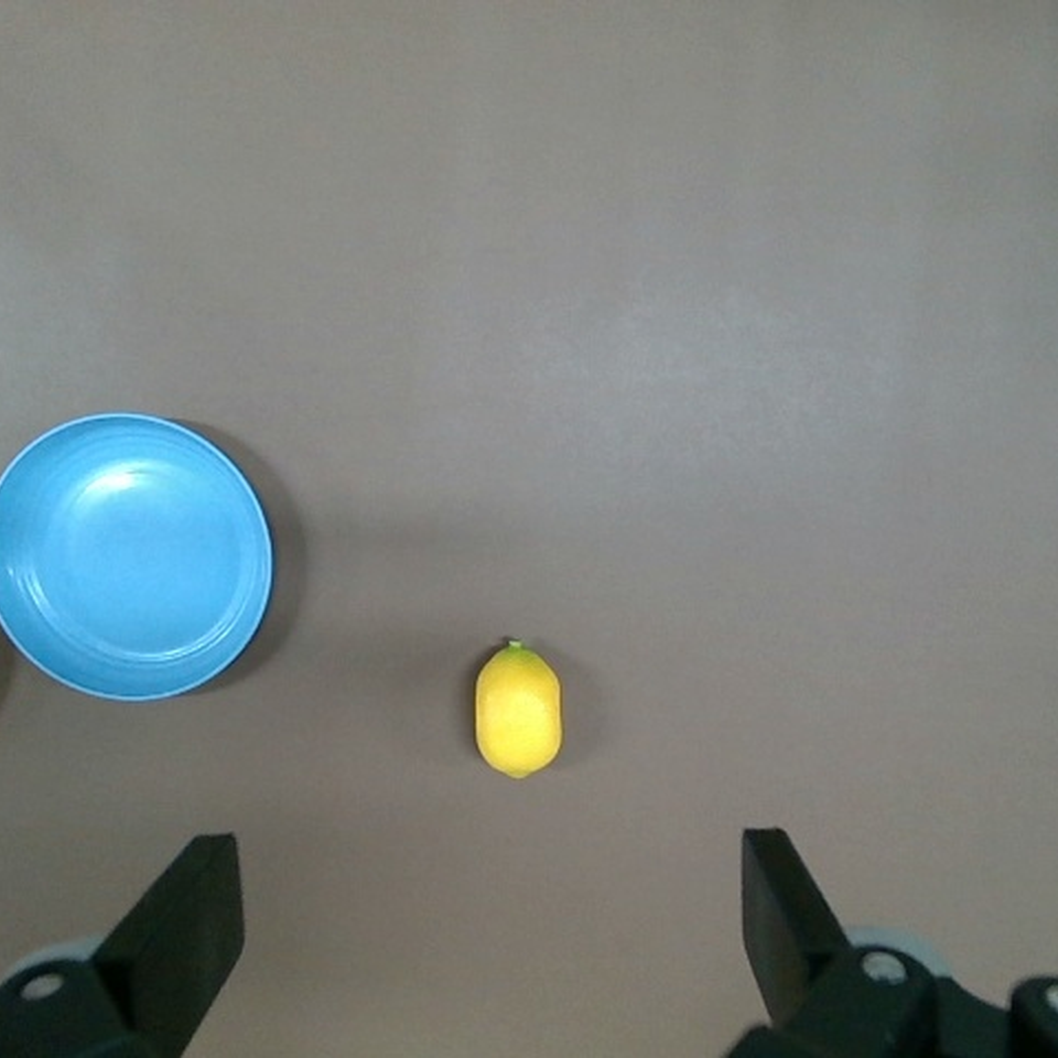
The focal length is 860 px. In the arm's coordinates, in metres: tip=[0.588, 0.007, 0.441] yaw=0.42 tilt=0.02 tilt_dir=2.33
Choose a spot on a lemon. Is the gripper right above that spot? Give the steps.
Lemon: at (516, 684)
Spot straight below the gripper: (532, 556)
Error right in the picture: about -0.010 m
Error up in the picture: about -0.077 m
Picture right, in the arm's axes = (cos(yaw), sin(yaw)) = (cos(0.42), sin(0.42)) = (0.913, 0.408)
Picture up, in the arm's axes = (-sin(yaw), cos(yaw)) = (-0.408, 0.913)
Move = error right * picture right + error up * picture up = -0.010 * (0.913, 0.408) + (-0.077) * (-0.408, 0.913) = (0.022, -0.074) m
Target = tip + move = (0.588, 0.007) + (0.022, -0.074) = (0.610, -0.067) m
Length of the move = sqrt(0.022^2 + (-0.074)^2) = 0.077 m
Lined up (within 0.02 m)? 0.077 >= 0.02, so no
